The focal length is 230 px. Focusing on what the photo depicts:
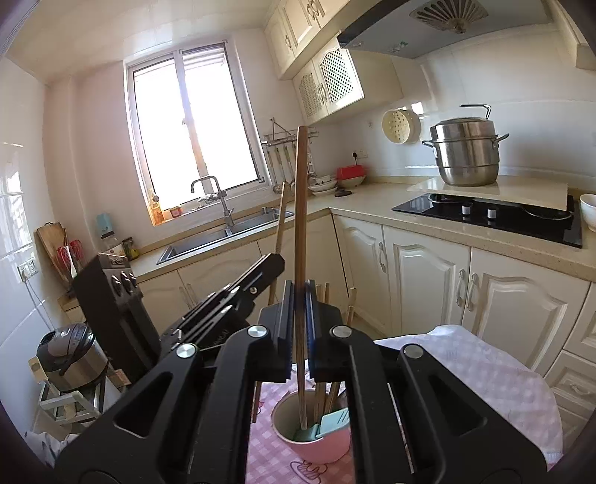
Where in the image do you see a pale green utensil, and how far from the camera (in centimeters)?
(330, 421), 16.5 centimeters

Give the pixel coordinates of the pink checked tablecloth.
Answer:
(268, 458)

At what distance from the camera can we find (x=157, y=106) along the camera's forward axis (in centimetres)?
133.1

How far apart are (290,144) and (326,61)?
0.706 meters

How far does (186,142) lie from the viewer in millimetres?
1482

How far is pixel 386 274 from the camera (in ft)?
3.189

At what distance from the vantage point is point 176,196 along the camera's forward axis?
152.3 centimetres

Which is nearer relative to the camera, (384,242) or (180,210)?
(384,242)

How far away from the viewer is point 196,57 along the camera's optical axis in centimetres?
136.6

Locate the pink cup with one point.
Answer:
(317,445)

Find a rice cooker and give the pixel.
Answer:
[71, 357]

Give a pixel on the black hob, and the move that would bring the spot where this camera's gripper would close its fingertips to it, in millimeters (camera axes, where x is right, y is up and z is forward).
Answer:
(492, 219), offset (581, 67, 389)

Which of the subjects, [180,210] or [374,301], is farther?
[180,210]

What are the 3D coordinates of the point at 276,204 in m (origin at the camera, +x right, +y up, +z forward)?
(-0.176, 0.184, 1.684)

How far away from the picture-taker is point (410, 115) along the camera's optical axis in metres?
1.111

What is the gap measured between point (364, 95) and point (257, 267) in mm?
1173

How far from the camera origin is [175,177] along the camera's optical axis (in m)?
1.495

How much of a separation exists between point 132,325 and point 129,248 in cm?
156.9

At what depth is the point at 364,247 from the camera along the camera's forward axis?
106.8 cm

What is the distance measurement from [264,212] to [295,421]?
1456 mm

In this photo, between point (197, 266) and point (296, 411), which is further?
point (197, 266)

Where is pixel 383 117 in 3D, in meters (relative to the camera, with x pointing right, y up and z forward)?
(0.526, 0.706, 1.262)

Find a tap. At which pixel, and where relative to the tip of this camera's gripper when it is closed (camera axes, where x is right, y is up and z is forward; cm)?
[221,196], offset (-50.8, 24.8, 128.6)
